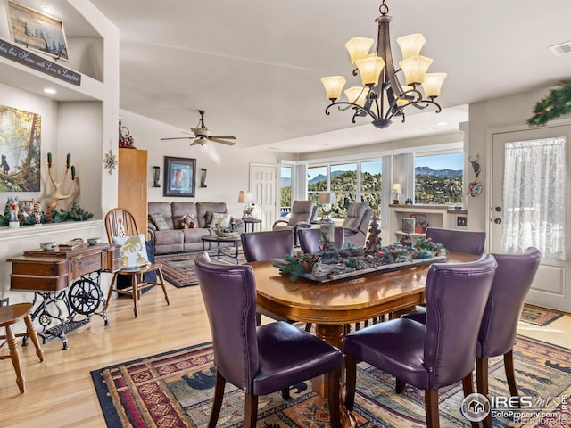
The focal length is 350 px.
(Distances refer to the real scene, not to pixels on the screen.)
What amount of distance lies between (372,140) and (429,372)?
710cm

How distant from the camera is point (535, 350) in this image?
2.68 meters

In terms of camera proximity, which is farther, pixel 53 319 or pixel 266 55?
pixel 266 55

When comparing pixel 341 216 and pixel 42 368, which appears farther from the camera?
pixel 341 216

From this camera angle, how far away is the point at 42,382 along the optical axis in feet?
7.04

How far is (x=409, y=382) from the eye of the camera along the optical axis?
1487mm

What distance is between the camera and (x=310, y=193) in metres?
10.4

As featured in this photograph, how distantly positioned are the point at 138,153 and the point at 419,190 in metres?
5.79

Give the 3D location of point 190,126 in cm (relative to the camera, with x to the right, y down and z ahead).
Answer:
(-207, -191, 752)

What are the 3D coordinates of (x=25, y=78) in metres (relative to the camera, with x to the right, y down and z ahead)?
(-2.03, -1.06, 2.69)

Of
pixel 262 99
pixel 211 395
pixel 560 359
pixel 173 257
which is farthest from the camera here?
pixel 173 257

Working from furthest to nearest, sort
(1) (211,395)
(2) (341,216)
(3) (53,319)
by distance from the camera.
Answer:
(2) (341,216)
(3) (53,319)
(1) (211,395)

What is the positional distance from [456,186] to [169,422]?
22.3 feet

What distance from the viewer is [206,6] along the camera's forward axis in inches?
112

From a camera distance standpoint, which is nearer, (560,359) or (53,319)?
(560,359)

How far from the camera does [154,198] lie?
25.4ft

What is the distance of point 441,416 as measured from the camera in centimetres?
187

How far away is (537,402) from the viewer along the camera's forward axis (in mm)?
2002

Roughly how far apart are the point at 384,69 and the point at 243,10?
4.15 feet

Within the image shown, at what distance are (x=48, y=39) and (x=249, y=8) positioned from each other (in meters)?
1.67

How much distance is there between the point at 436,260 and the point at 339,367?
1.11 metres

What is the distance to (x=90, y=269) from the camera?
2822 millimetres

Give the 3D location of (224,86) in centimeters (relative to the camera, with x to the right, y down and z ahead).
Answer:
(-84, -174, 473)
